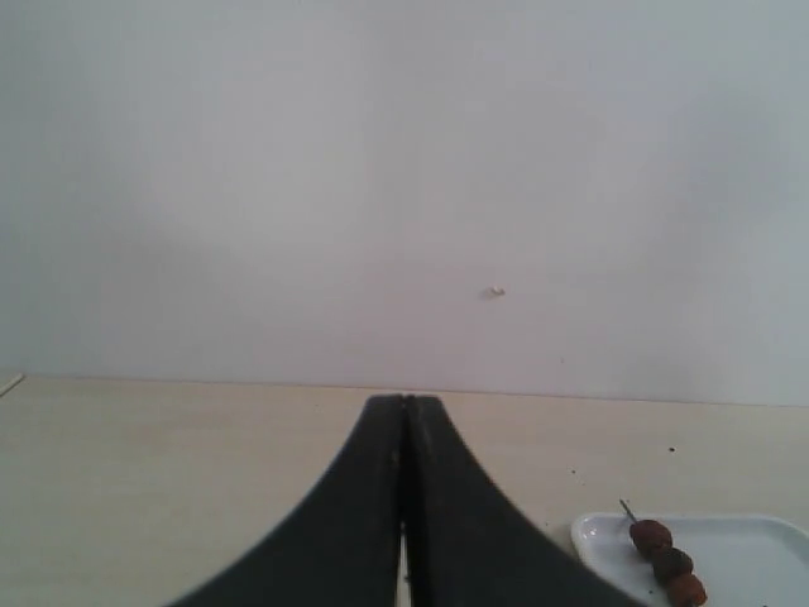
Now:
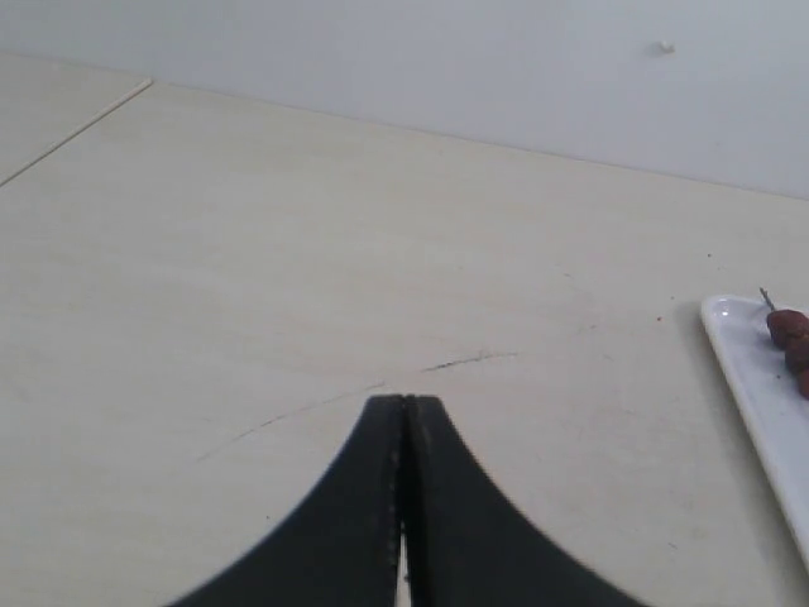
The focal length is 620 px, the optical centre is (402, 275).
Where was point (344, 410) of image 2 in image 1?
out of view
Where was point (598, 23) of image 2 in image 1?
[438, 279]
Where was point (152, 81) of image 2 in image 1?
[24, 375]
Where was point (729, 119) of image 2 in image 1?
[565, 342]
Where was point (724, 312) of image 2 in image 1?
[592, 532]
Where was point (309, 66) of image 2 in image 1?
[185, 342]
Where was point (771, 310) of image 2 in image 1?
[633, 521]
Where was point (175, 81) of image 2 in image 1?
[49, 372]
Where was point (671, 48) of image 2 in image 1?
[502, 291]
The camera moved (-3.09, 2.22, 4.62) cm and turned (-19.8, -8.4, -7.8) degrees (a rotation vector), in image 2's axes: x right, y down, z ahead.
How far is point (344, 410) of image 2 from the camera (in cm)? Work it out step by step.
Match in image 1: out of view, so can't triangulate
Estimated depth ≈ 34.3 cm
